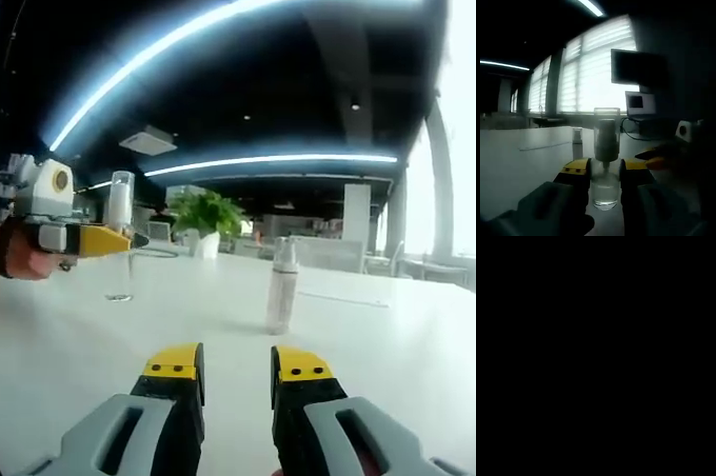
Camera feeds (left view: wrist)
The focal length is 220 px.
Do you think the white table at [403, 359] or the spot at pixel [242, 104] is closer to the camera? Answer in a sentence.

Weighing the white table at [403, 359] against the spot at pixel [242, 104] for camera distance, the nearer is the white table at [403, 359].

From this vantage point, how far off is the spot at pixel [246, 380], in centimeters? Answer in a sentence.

The estimated depth of the spot at pixel [246, 380] from the camera is 16.9 cm.

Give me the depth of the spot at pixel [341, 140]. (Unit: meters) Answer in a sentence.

In this image, the depth of the spot at pixel [341, 140] is roughly 3.177 m.

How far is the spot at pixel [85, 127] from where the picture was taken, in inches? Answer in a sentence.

In camera coordinates, the spot at pixel [85, 127] has a depth of 122.3 in.

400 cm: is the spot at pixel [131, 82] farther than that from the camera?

no

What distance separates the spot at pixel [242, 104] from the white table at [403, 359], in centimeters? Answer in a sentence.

The distance of the spot at pixel [242, 104] from the white table at [403, 359] is about 328.1 cm.

